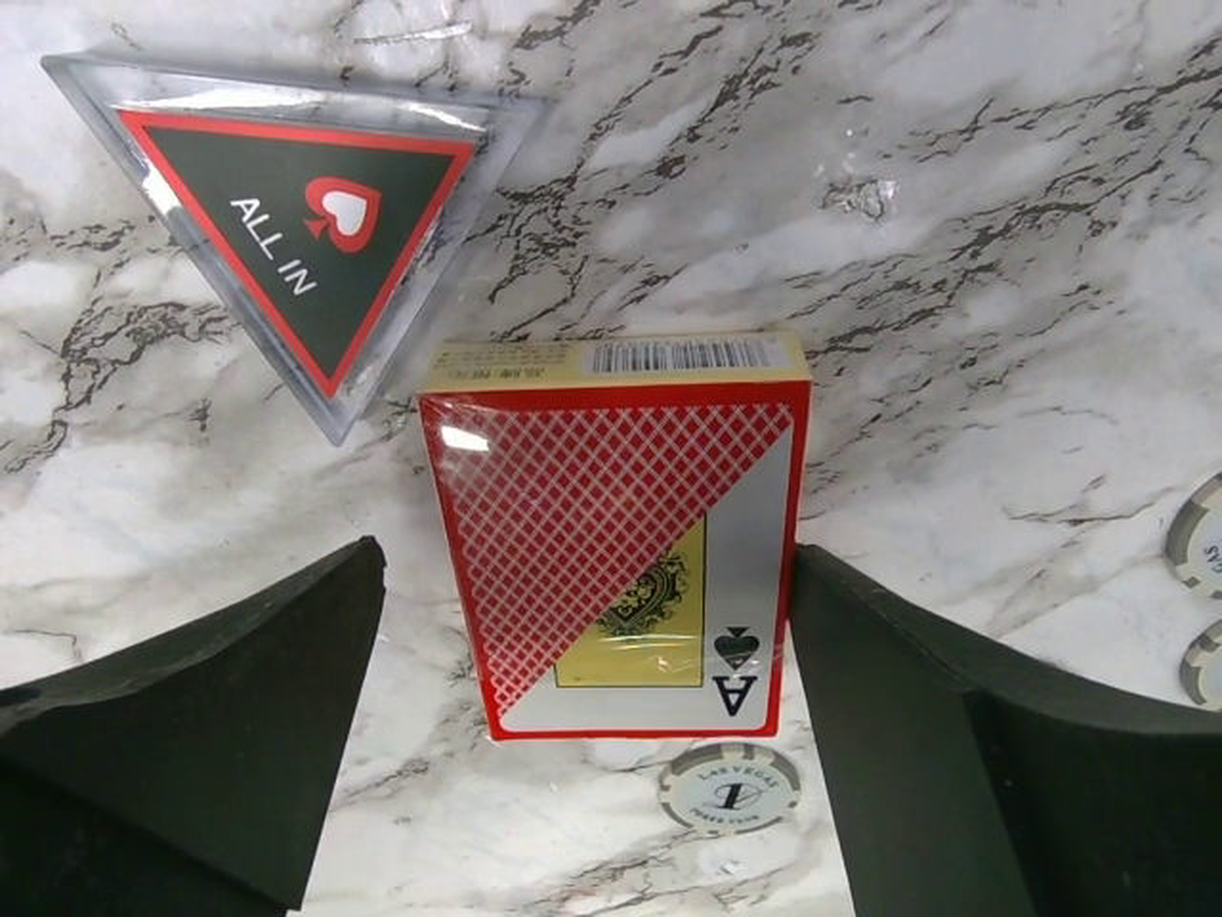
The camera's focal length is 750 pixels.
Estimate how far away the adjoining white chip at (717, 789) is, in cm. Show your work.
Real span: about 4.0 cm
Endpoints: (659, 789), (800, 789)
Apparent span = 800 - 659 = 141 px
Depth = focal length * real span / apparent span = 750 * 4.0 / 141 = 21.3 cm
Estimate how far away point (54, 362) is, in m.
0.14
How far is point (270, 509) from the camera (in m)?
0.16
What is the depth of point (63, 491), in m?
0.16
